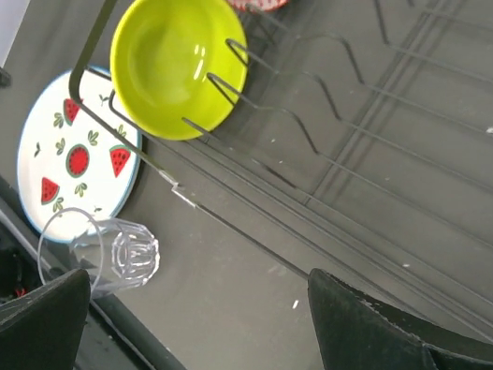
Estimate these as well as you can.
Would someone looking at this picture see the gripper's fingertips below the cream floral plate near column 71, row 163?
yes
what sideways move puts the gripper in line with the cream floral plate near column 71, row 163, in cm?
16.1 cm to the left
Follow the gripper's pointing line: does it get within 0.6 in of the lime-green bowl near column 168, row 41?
no
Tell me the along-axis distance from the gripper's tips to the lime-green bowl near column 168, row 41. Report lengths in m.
0.217 m
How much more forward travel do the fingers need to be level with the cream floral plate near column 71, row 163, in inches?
10.4 in
